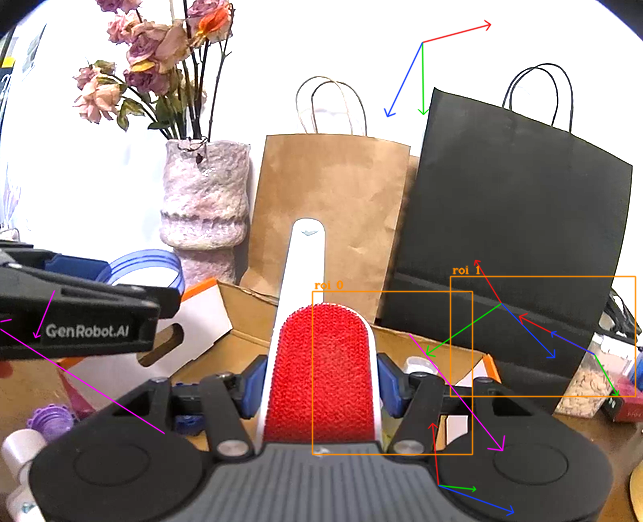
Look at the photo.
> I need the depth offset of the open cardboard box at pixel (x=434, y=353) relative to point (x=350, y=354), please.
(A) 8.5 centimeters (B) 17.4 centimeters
(B)
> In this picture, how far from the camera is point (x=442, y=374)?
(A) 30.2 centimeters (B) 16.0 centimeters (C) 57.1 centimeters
(A)
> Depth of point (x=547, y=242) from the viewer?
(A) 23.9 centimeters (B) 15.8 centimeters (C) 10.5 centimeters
(A)
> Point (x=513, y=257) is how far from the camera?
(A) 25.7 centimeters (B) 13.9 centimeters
(A)
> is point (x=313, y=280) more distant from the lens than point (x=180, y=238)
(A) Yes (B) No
(B)
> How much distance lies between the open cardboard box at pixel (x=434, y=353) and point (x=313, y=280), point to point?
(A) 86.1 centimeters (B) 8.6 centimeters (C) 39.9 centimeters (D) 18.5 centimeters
(D)
